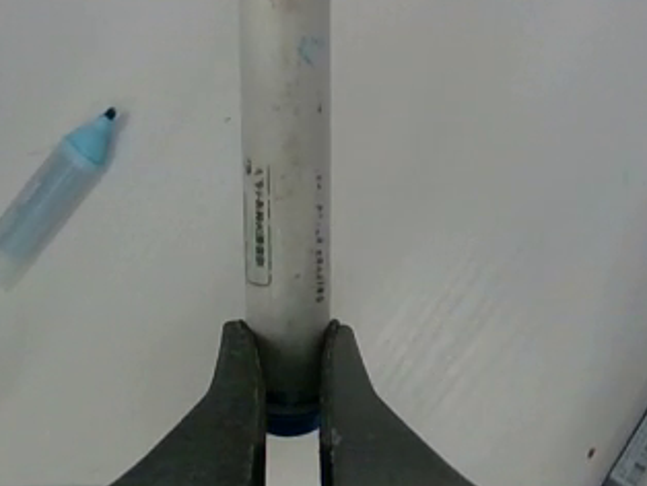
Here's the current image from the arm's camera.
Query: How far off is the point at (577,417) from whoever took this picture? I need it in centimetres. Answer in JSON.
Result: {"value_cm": 27.9}
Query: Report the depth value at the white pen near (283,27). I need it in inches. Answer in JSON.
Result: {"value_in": 4.9}
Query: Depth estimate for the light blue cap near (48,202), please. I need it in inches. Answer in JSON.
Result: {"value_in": 14.7}
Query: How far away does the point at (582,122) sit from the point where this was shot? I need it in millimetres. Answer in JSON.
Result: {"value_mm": 300}
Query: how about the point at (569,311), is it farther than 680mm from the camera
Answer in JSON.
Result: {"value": false}
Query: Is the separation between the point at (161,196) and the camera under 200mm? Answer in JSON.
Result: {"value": false}
